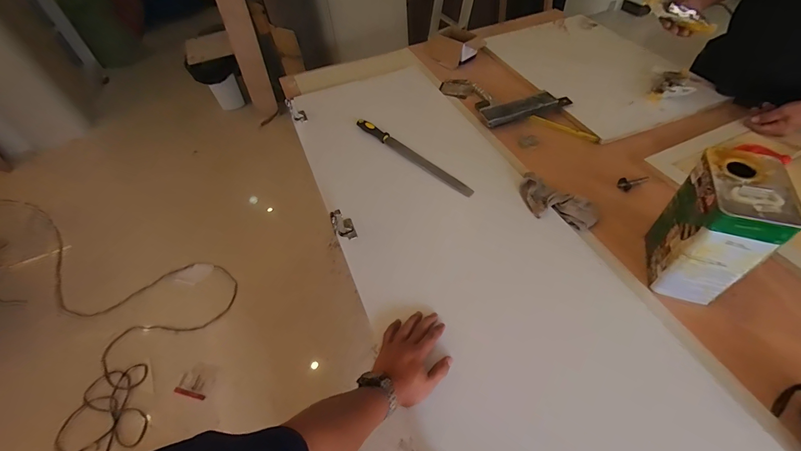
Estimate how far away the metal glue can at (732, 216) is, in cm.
62.3
